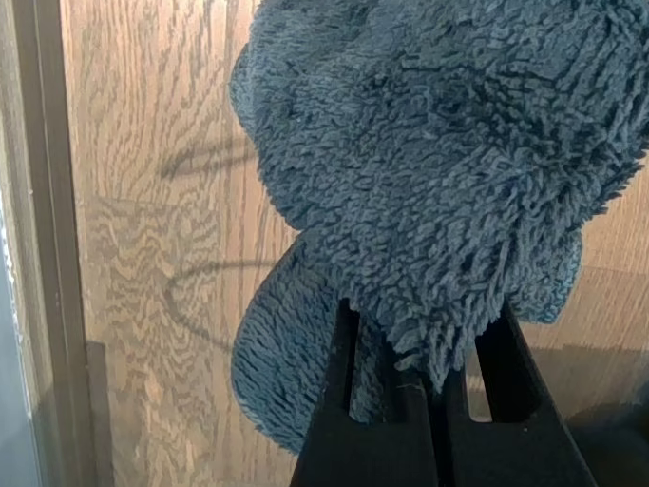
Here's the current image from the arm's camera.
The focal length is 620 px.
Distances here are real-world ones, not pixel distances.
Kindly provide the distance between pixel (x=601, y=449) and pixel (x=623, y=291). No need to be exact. 0.13 meters
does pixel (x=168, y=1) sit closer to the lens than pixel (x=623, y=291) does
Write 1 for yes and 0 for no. 1
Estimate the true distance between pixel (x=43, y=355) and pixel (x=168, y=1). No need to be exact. 0.29 meters
